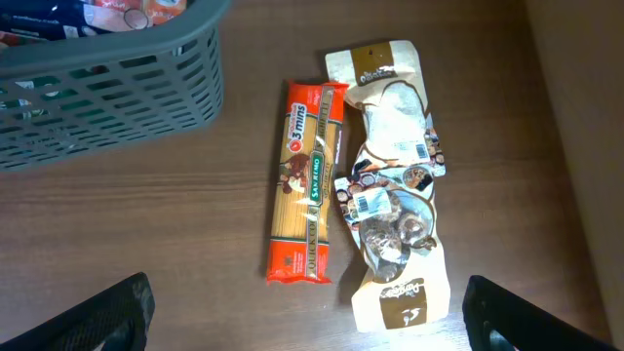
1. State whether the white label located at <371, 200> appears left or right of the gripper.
Right, no doubt.
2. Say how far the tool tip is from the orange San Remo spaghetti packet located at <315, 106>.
About 39.8 cm from the orange San Remo spaghetti packet.
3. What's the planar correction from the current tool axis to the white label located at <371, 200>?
The alignment correction needed for the white label located at <371, 200> in the end effector's frame is 9.0 cm right and 15.6 cm down.
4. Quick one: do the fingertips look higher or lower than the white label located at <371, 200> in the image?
The fingertips are lower in the image.
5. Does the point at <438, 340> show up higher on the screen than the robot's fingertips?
No.
